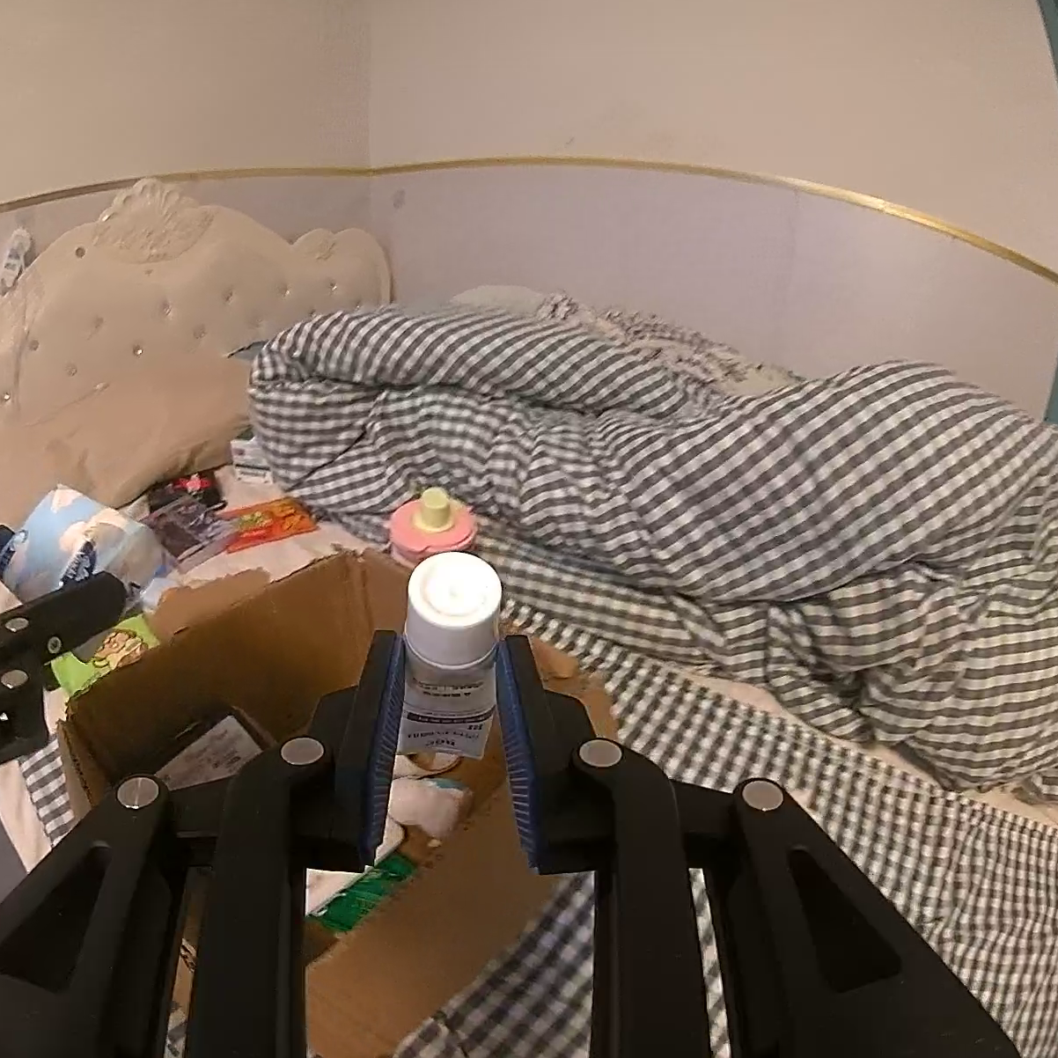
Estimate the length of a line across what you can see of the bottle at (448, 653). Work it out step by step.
Actual size ≈ 1.9 cm
Endpoints: (406, 651), (494, 656)
Apparent size = √((494 − 406)² + (656 − 651)²) = 88 px
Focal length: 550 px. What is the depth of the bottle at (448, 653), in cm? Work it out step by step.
Distance from the camera = focal length × actual size ÷ apparent size = 550 × 1.9 ÷ 88 = 11.9 cm
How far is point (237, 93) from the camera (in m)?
1.151
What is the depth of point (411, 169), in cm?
151.6
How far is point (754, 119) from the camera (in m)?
0.863
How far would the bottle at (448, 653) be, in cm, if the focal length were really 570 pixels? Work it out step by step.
Distance from the camera = focal length × actual size ÷ apparent size = 570 × 1.9 ÷ 88 = 12.3 cm
